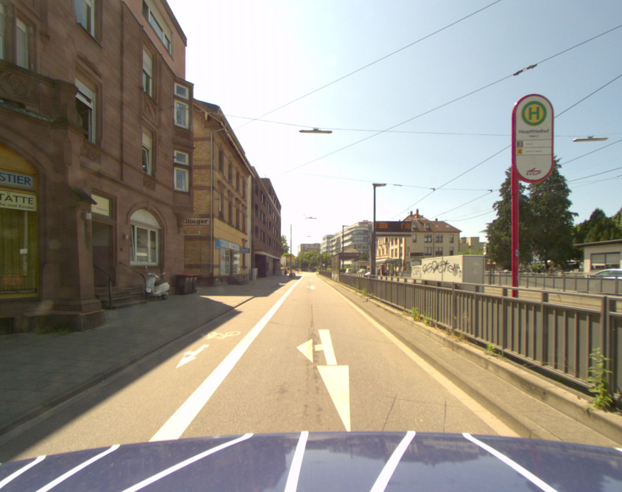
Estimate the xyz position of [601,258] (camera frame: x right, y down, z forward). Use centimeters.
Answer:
(2477, 121, 2744)

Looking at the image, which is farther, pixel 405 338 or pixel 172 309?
pixel 172 309

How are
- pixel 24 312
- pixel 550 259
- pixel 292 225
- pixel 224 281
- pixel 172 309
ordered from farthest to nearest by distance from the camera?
pixel 292 225
pixel 550 259
pixel 224 281
pixel 172 309
pixel 24 312

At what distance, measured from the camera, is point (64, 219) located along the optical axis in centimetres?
689

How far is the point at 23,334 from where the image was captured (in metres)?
6.19

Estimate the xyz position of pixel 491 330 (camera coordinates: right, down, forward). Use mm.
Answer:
(2496, 1183, 4318)

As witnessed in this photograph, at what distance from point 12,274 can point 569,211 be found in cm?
5355

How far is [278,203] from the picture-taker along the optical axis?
2831 inches

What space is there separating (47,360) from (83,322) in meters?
1.69

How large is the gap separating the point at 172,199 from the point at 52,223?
32.2 feet

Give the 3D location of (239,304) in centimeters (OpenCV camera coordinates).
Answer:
(-324, 264, 1394)

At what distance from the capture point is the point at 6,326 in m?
6.17

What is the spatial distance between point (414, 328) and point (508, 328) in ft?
9.78

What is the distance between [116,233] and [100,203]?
4.10 feet

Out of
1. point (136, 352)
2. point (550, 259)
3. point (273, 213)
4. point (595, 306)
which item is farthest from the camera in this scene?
point (273, 213)

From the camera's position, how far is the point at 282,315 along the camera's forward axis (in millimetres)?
10873

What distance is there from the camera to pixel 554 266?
136 ft

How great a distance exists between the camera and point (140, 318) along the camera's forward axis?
9.27 m

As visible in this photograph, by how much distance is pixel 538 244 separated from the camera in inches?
1703

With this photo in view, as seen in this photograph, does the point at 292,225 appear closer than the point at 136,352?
No

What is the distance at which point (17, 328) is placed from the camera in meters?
6.19

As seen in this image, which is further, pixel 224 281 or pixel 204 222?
pixel 224 281

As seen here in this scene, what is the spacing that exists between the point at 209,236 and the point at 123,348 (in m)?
18.1
